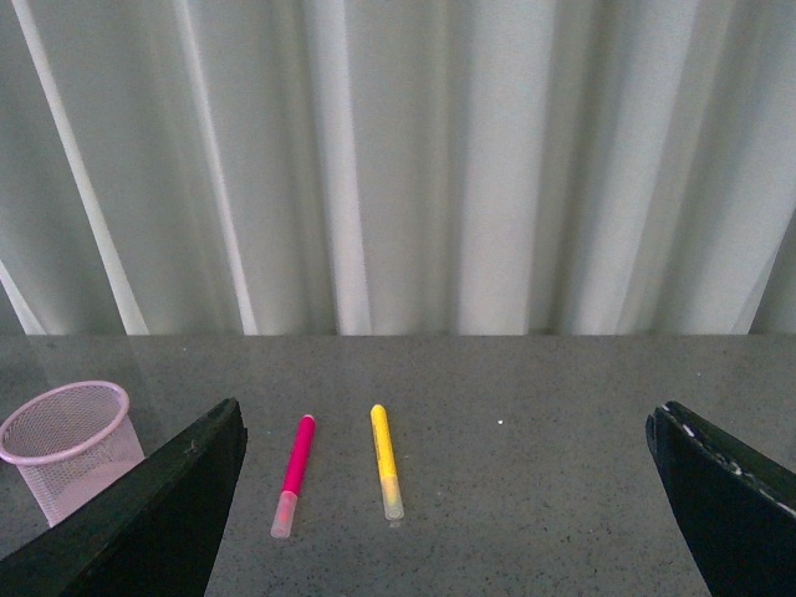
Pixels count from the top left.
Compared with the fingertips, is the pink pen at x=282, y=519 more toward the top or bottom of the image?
Bottom.
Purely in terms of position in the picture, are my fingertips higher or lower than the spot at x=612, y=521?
Higher.
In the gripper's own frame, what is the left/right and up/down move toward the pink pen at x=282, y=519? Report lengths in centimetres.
Left: 10.4 centimetres, down: 28.7 centimetres.
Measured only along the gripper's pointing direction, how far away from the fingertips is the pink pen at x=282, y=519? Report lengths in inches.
7.4 inches.
